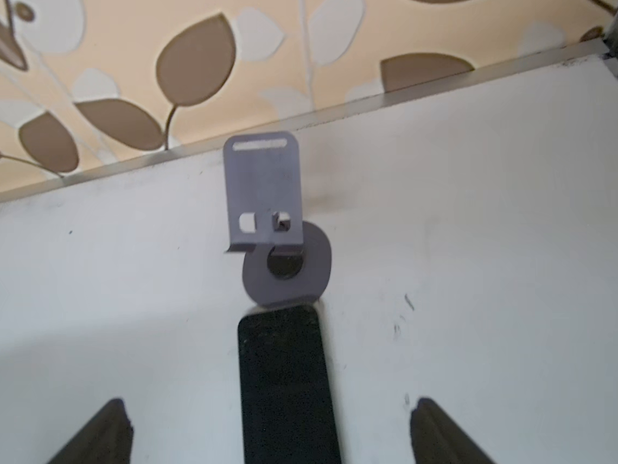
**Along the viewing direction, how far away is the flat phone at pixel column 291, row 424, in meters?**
~0.273 meters

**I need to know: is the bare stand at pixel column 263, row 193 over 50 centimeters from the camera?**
nope

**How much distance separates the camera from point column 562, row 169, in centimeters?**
~33.2 centimeters

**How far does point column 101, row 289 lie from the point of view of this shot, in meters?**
~0.356 meters

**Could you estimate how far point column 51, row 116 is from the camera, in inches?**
~15.0 inches

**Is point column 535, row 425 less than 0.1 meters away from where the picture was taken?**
nope

